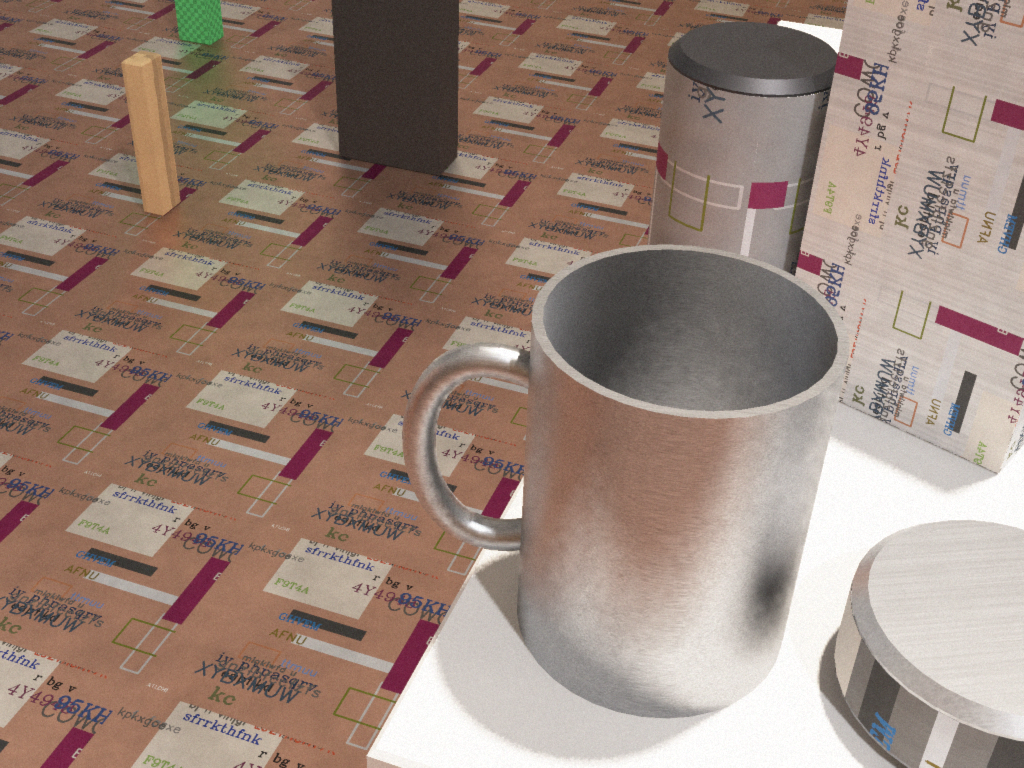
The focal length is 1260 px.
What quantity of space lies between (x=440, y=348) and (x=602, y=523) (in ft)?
5.402

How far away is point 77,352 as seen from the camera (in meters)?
1.926

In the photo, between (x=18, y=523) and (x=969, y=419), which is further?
(x=18, y=523)

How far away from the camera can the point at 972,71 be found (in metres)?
0.403

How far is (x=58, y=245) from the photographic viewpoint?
7.171ft

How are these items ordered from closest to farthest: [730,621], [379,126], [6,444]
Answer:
[730,621]
[6,444]
[379,126]

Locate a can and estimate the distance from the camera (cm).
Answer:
(740, 139), 45.4 cm

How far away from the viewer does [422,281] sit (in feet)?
6.986

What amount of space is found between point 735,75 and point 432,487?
0.615ft

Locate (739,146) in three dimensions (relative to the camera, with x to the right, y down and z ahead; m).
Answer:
(0.082, -0.086, 0.455)

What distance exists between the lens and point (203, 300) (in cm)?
205.8

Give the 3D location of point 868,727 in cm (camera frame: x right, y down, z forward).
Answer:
(10.1, 9.8, 35.8)

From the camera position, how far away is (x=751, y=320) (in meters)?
0.372

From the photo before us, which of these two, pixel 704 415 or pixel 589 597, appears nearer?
pixel 704 415

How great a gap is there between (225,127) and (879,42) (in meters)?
2.330

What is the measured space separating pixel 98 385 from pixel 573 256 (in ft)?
2.739

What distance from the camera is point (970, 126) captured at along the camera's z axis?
1.349 feet

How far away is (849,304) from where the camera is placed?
47.2cm
